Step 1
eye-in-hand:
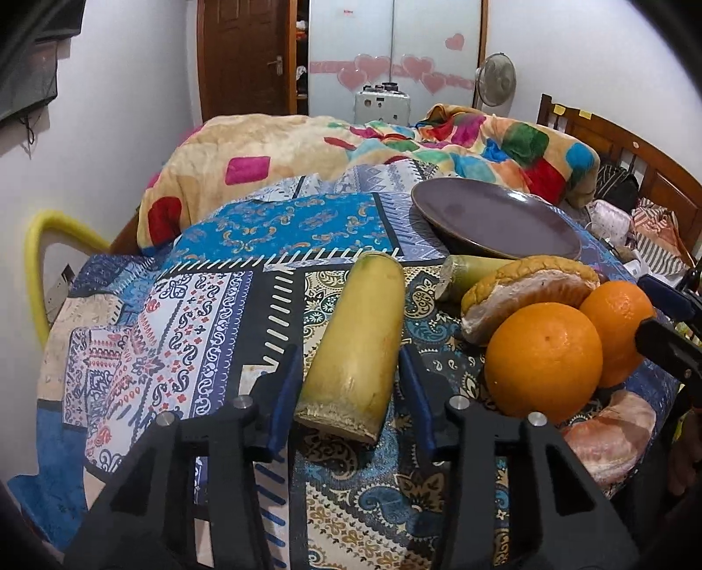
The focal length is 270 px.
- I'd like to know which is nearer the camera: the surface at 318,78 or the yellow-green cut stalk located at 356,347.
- the yellow-green cut stalk located at 356,347
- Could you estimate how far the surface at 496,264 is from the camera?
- roughly 15.6 cm
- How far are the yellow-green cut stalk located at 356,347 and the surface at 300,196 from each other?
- roughly 37.7 cm
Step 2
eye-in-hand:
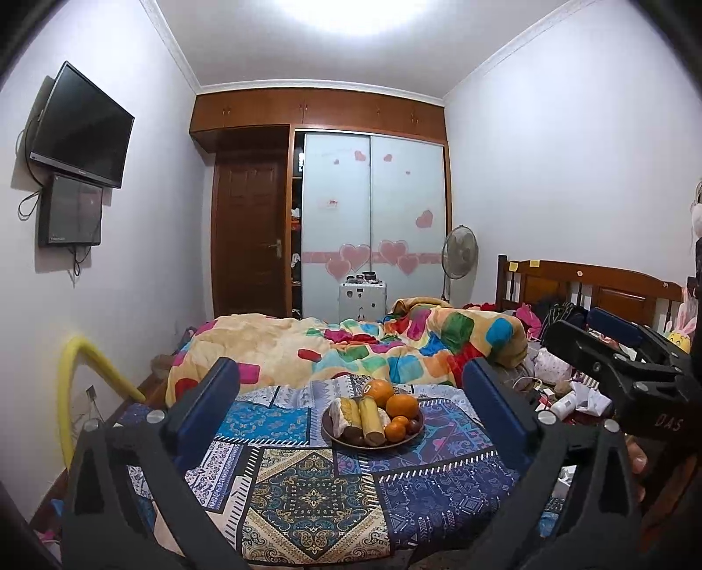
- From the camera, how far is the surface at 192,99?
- roughly 178.8 cm
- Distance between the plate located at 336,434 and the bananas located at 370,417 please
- roughly 6.6 cm
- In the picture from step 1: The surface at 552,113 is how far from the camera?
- roughly 105.0 cm
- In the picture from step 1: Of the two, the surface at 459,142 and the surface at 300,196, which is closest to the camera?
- the surface at 300,196
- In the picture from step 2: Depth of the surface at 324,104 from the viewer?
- roughly 212.2 cm
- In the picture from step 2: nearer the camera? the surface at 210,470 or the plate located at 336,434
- the surface at 210,470
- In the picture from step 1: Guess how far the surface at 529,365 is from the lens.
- roughly 9.0 cm
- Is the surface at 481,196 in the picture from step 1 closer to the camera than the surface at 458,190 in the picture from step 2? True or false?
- true
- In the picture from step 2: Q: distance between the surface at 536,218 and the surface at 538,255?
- roughly 23.7 cm
